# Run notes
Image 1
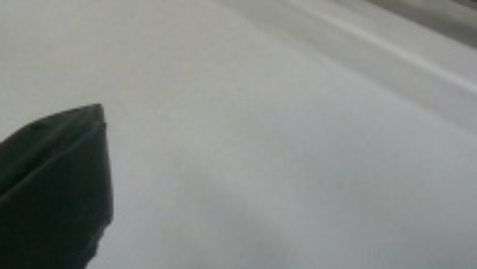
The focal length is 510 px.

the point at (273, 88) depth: 7.6 inches
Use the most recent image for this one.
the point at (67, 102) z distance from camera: 8.3 inches
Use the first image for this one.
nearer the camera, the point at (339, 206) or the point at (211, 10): the point at (339, 206)
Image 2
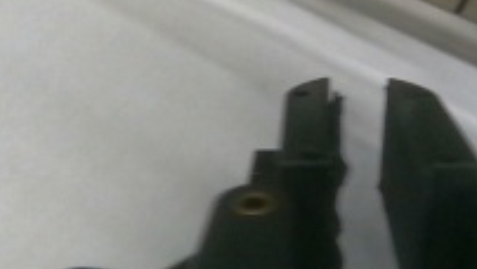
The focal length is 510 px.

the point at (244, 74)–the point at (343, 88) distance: 1.1 inches
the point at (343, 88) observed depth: 5.5 inches
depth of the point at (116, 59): 5.8 inches
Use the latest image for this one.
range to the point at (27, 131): 5.4 inches
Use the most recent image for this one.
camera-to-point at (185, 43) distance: 5.9 inches
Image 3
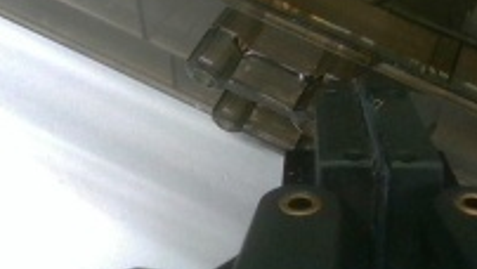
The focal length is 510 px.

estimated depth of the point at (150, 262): 5.6 inches
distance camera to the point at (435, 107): 3.6 inches
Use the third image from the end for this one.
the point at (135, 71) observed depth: 8.4 inches
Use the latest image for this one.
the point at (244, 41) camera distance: 4.1 inches
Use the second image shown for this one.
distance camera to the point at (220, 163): 5.2 inches
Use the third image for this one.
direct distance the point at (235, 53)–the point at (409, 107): 1.5 inches
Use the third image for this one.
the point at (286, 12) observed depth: 3.8 inches
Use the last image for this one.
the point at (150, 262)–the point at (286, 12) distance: 3.1 inches
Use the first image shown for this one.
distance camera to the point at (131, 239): 6.6 inches
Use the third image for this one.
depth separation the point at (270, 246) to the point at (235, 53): 1.6 inches
